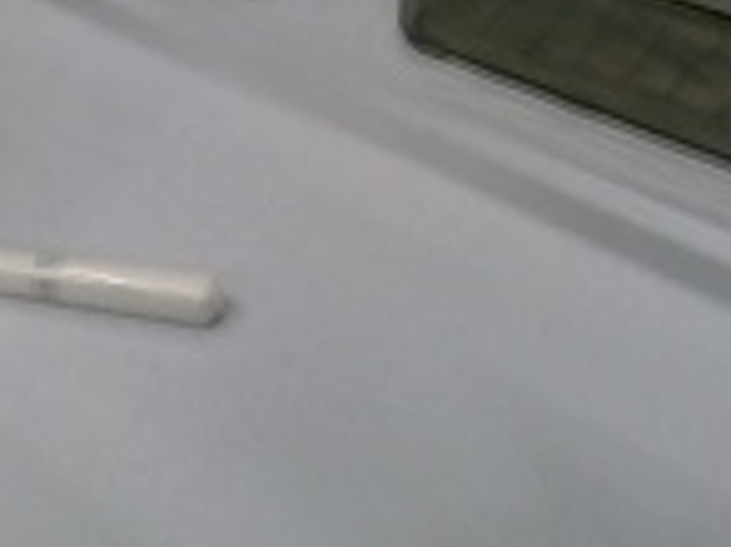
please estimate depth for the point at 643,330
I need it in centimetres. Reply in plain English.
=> The estimated depth of the point at 643,330 from the camera is 19.6 cm.
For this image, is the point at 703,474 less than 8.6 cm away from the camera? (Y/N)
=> N
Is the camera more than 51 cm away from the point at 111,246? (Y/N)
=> N
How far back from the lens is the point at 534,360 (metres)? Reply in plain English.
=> The depth of the point at 534,360 is 0.191 m.
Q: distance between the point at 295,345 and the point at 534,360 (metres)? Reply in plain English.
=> The straight-line distance between the point at 295,345 and the point at 534,360 is 0.040 m.
